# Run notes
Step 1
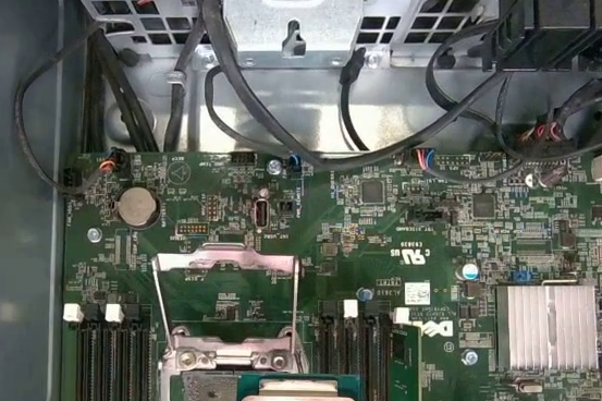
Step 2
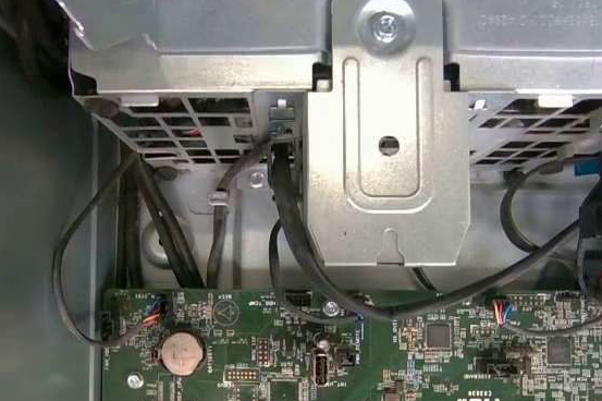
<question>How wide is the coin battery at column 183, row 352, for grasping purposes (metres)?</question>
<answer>0.023 m.</answer>
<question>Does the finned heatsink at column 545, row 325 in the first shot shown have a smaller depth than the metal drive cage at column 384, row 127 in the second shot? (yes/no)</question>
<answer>No.</answer>
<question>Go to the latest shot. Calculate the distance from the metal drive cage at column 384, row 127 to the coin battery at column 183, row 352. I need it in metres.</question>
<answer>0.134 m.</answer>
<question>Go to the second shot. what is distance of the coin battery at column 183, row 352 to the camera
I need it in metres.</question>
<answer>0.203 m.</answer>
